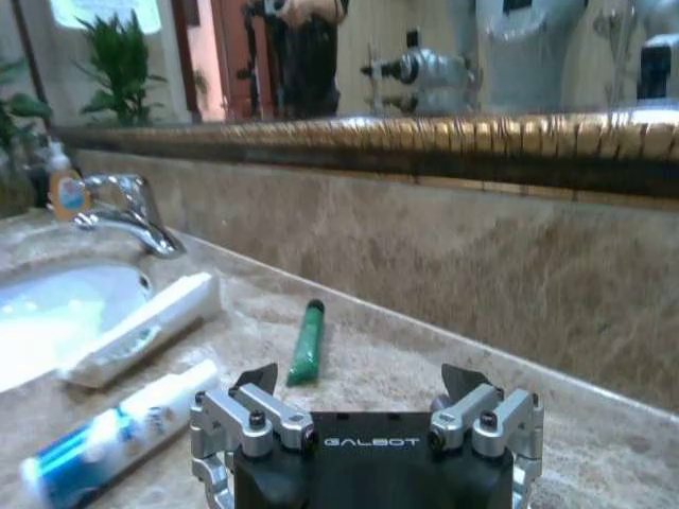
<question>Please compare the spot at pixel (x=566, y=146) and the paper packet at (x=143, y=330) and say which is nearer to the camera.
1: the paper packet at (x=143, y=330)
2: the spot at pixel (x=566, y=146)</question>
<answer>2</answer>
<question>How much distance separates the camera from the spot at pixel (x=52, y=90)?
1: 1.306 m
2: 0.610 m
3: 0.285 m
4: 2.797 m</question>
<answer>1</answer>
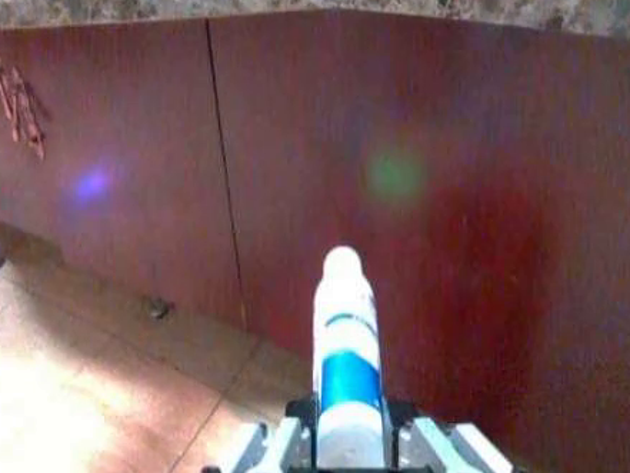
<question>Please compare the spot at pixel (x=135, y=275) and the spot at pixel (x=615, y=439) and say which is nearer to the camera.
1: the spot at pixel (x=135, y=275)
2: the spot at pixel (x=615, y=439)</question>
<answer>2</answer>
<question>How much distance separates the camera from the spot at pixel (x=383, y=245)?
1: 0.821 m
2: 0.537 m</question>
<answer>2</answer>
